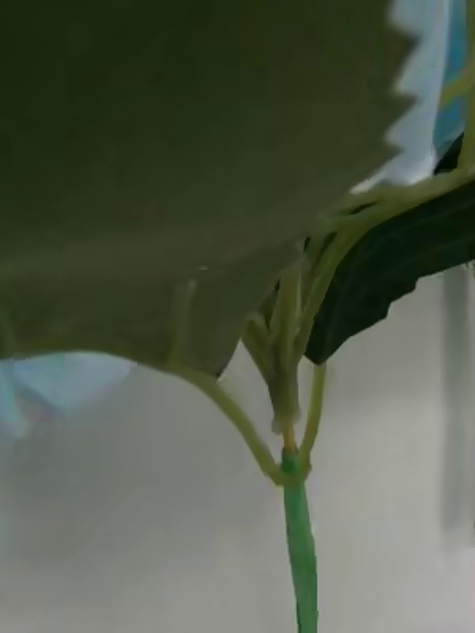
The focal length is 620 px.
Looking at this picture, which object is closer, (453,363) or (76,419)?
(76,419)

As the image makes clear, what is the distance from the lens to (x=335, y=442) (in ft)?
0.50

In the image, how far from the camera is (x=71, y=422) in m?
0.13

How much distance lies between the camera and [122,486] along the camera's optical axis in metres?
0.14

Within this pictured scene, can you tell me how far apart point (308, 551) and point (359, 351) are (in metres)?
0.05

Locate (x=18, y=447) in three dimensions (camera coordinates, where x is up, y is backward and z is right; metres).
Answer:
(-0.028, -0.131, -0.047)

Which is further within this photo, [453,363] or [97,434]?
[453,363]

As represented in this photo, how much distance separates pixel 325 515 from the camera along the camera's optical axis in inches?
6.00

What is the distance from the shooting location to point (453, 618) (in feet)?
0.54

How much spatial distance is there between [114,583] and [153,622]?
14mm

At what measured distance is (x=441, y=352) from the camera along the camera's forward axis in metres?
0.16

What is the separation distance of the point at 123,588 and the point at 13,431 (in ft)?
0.15

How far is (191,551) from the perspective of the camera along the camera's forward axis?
14.3cm

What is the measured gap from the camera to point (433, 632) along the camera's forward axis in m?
0.16

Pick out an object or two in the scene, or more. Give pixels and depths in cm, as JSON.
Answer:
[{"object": "blue hydrangea", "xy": [302, 575], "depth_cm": 15.1}]

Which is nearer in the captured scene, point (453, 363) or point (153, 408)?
point (153, 408)

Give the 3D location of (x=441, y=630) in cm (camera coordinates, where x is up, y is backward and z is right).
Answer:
(-8.7, -16.3, 5.6)
